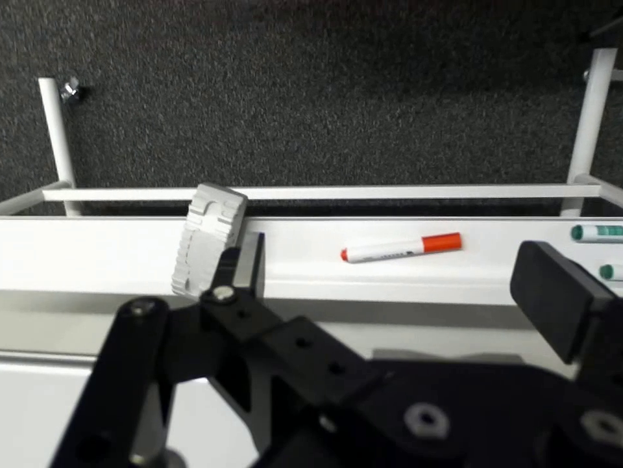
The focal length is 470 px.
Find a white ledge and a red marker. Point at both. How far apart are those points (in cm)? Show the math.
White ledge: pixel (29, 253), depth ≈ 63.0 cm
Red marker: pixel (401, 247), depth ≈ 53.1 cm
Offset in the image plane ≈ 47.1 cm
Depth offset = 63.0 - 53.1 = 9.9 cm
Straight-line distance = √(offset in the image plane² + depth offset²) = √(47.1² + 9.9²) = 48.1 cm
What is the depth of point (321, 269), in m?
0.570
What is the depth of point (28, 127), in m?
1.282
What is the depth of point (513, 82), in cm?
105.0
